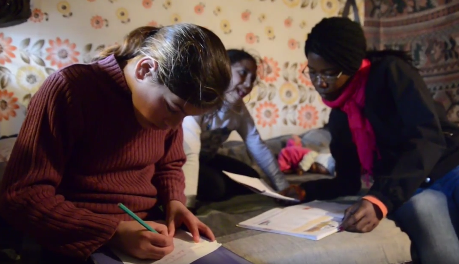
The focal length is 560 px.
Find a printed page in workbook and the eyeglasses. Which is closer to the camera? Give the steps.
Printed page in workbook: pixel (300, 220), depth ≈ 161.5 cm
Eyeglasses: pixel (321, 76), depth ≈ 181.8 cm
Depths: 161.5 < 181.8
Closer: printed page in workbook
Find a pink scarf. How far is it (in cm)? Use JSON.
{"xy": [358, 119], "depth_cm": 175.9}
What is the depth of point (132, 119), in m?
1.401
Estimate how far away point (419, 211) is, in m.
1.597
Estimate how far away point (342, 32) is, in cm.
180.3
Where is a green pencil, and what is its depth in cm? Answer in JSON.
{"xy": [136, 217], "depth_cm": 127.8}
